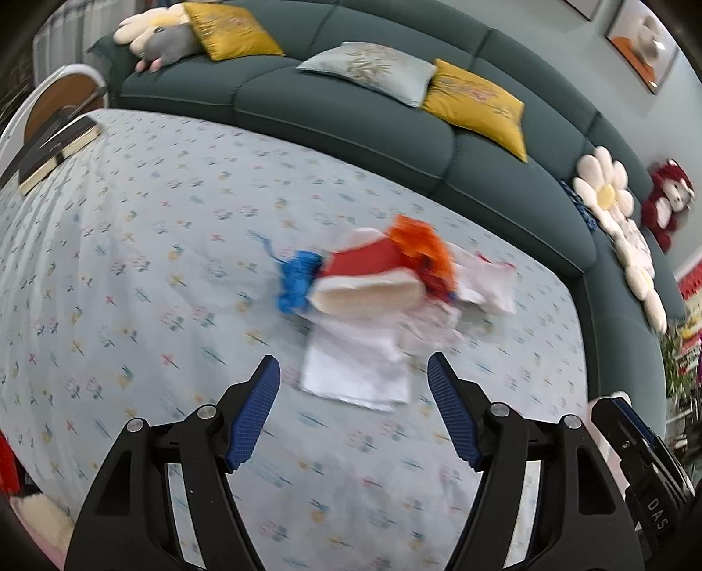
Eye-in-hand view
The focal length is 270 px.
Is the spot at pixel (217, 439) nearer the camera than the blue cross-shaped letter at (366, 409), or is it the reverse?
No blue cross-shaped letter in this image.

Estimate depth: the orange wrapper.
196 mm.

distance from camera to the blue crumpled ribbon?
209 mm.

Distance from camera to the spot at pixel (158, 410): does it exceed 300 mm?
No.

Find the floral cloth and give the pixel.
(132, 272)

The spot at pixel (418, 400) and the spot at pixel (350, 146): how much farther off is the second one?
455 mm.

